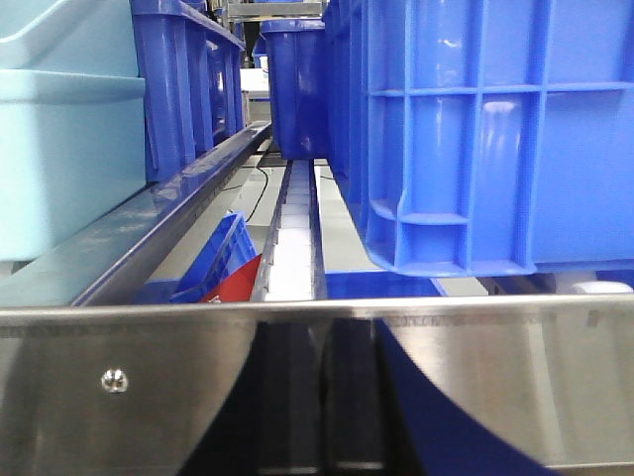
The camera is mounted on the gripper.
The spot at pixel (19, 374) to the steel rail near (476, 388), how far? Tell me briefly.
Looks like 17 cm.
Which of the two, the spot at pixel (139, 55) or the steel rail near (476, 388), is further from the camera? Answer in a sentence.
The spot at pixel (139, 55) is deeper.
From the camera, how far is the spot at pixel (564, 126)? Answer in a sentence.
The camera is 22 cm from the spot at pixel (564, 126).
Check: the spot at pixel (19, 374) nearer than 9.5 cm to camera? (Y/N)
N.
